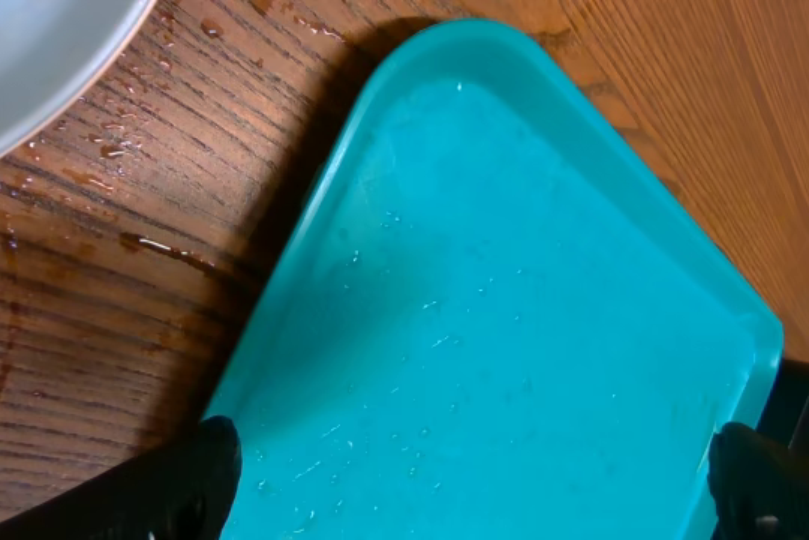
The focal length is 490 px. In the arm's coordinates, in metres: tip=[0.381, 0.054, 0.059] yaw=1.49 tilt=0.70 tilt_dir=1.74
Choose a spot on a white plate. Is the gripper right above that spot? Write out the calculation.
White plate: at (62, 38)
Going straight down, the gripper lands at: (332, 333)
Error right in the image ≈ -0.048 m
Error up in the image ≈ 0.073 m
Image right, in the arm's axes = (cos(yaw), sin(yaw)) = (cos(1.49), sin(1.49)) = (0.081, 0.997)
Image up, in the arm's axes = (-sin(yaw), cos(yaw)) = (-0.997, 0.081)
Move = error right × image right + error up × image up = -0.048 × (0.081, 0.997) + 0.073 × (-0.997, 0.081) = (-0.077, -0.042) m
Goal = tip + move = (0.381, 0.054) + (-0.077, -0.042) = (0.304, 0.012) m
Length of the move = √((-0.077)² + (-0.042)²) = 0.088 m
Lined up (within 0.02 m)? 0.088 ≥ 0.02, so no
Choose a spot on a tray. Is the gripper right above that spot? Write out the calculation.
Tray: at (511, 339)
Going straight down, the gripper lands at: (332, 333)
Error right in the image ≈ 0.074 m
Error up in the image ≈ -0.023 m
Image right, in the arm's axes = (cos(yaw), sin(yaw)) = (cos(1.49), sin(1.49)) = (0.081, 0.997)
Image up, in the arm's axes = (-sin(yaw), cos(yaw)) = (-0.997, 0.081)
Move = error right × image right + error up × image up = 0.074 × (0.081, 0.997) + (-0.023) × (-0.997, 0.081) = (0.029, 0.072) m
Goal = tip + move = (0.381, 0.054) + (0.029, 0.072) = (0.410, 0.126) m
Length of the move = √(0.029² + 0.072²) = 0.078 m
Lined up (within 0.02 m)? 0.078 ≥ 0.02, so no
